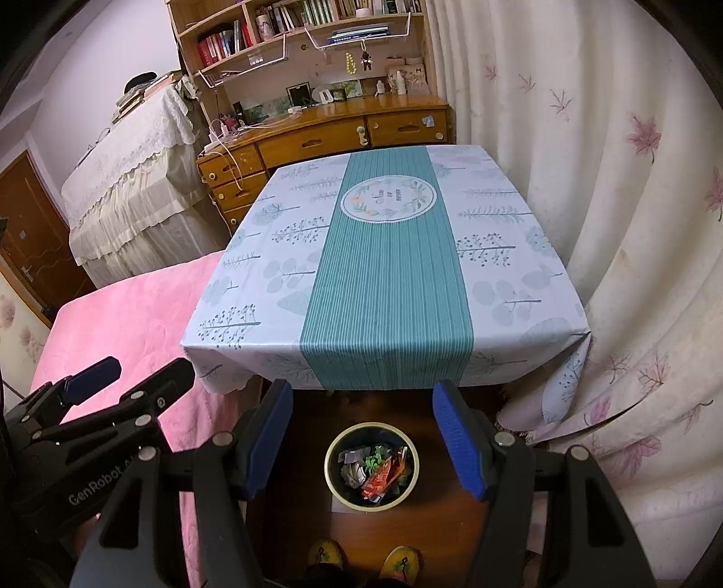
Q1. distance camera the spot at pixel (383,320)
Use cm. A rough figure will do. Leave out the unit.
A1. 37

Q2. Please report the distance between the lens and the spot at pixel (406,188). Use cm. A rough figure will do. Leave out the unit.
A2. 56

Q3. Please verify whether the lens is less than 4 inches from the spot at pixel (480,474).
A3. yep

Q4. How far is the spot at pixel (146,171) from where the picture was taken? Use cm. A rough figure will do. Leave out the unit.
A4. 97

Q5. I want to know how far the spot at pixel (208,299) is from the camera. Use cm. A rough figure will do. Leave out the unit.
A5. 46

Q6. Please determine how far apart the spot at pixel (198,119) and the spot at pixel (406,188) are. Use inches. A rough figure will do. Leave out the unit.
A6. 52

